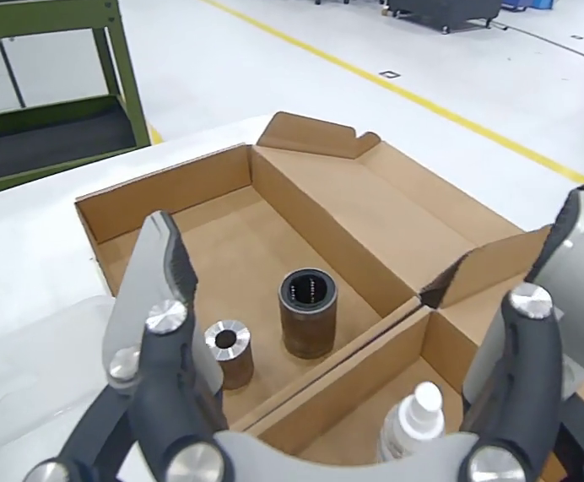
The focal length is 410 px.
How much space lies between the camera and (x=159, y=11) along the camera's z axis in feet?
11.272

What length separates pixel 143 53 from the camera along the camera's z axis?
266.2 cm

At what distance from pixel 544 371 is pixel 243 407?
0.327 metres

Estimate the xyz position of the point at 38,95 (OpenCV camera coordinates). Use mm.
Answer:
(-1062, -607, 1790)

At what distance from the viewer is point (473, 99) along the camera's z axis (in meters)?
2.193

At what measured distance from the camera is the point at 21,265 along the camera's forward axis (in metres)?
0.508

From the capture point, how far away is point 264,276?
1.539ft

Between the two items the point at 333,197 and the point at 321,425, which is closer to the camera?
the point at 321,425

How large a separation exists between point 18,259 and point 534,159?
6.203ft

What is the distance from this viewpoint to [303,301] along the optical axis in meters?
0.389

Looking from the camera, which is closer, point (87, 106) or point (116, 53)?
point (116, 53)

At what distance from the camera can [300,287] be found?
0.382 m

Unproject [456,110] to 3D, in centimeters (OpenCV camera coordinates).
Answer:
(87.8, -71.5, 206.4)

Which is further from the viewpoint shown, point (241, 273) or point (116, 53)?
point (116, 53)

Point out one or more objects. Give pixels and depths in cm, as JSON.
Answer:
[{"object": "dark cylinder", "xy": [308, 311], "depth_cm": 34.7}, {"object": "small metal bushing", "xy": [228, 353], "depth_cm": 35.0}, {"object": "white bottle", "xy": [412, 419], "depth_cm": 22.9}, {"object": "divider", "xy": [336, 360], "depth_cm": 31.9}]

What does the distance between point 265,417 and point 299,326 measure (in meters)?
0.086

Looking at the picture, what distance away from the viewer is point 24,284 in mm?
488

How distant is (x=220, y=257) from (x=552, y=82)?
9.643 ft
